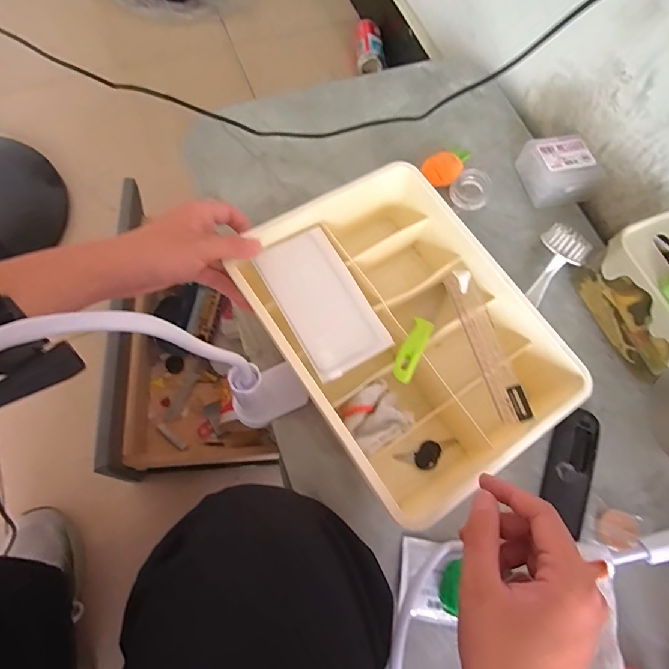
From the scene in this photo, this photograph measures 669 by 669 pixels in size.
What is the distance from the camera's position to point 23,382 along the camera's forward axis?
0.333 meters

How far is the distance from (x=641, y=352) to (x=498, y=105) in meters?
0.411

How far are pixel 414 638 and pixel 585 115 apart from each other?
659mm

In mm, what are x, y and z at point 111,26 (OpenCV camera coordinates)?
(-507, -699, 993)

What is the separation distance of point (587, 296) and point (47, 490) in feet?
2.799

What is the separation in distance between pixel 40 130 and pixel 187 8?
428 mm

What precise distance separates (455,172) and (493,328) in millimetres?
255

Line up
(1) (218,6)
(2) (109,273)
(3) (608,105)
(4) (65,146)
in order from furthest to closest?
1. (1) (218,6)
2. (4) (65,146)
3. (3) (608,105)
4. (2) (109,273)

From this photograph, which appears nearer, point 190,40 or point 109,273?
point 109,273

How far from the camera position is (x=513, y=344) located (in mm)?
453

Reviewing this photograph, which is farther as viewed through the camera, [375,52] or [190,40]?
[190,40]

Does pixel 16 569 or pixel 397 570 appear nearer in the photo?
pixel 397 570

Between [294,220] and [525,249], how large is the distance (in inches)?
12.98

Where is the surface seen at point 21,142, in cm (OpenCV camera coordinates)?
(-64.2, -39.3, 89.6)

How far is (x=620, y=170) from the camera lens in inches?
22.10

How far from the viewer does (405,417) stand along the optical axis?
0.417 m

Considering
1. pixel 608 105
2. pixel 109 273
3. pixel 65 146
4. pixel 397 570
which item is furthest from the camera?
pixel 65 146

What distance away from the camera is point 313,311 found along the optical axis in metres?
0.500

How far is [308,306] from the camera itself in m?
0.499

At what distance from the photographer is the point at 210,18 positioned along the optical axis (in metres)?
0.997

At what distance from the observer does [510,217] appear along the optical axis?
0.601 meters

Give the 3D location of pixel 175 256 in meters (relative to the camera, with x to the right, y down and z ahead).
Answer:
(-0.134, -0.066, 0.369)

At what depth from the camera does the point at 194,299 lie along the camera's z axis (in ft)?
2.314
